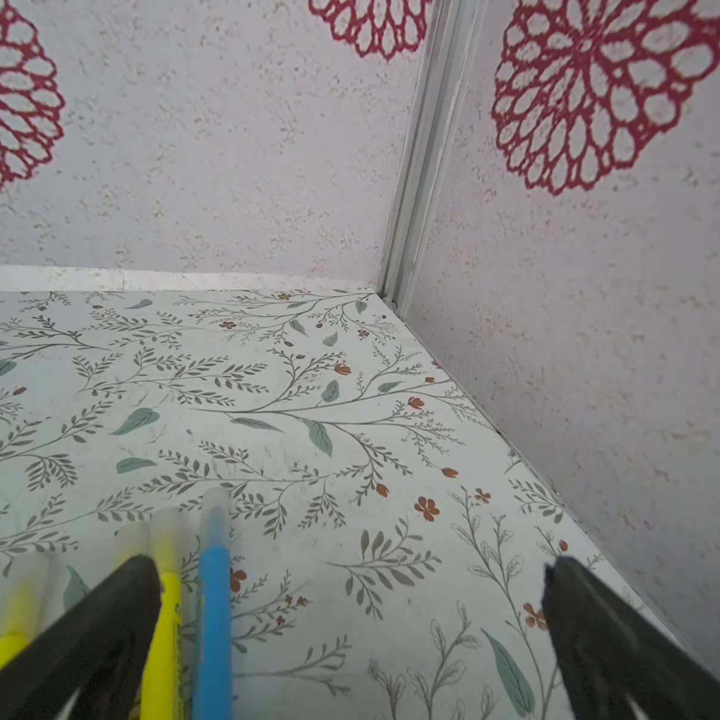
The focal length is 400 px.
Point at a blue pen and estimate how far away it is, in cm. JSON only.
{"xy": [212, 686], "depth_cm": 16.4}
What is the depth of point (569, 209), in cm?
34.4
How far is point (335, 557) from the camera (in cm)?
23.0
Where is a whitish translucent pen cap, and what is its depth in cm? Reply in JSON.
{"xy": [168, 531], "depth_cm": 21.5}
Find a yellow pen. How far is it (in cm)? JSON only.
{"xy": [164, 661], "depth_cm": 16.7}
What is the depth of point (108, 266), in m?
0.461
